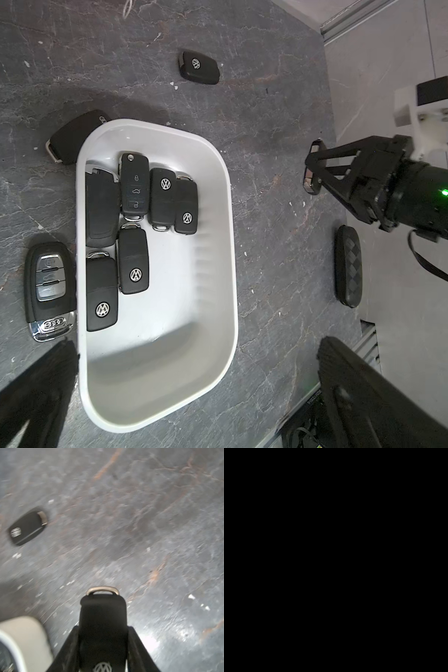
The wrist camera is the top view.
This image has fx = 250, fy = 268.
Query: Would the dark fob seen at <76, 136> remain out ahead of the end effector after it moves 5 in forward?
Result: yep
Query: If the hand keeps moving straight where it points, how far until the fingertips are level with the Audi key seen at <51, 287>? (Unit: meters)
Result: 0.108 m
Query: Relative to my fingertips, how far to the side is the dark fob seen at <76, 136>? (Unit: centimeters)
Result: left: 11.5 cm
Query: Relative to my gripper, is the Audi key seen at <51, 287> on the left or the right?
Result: left
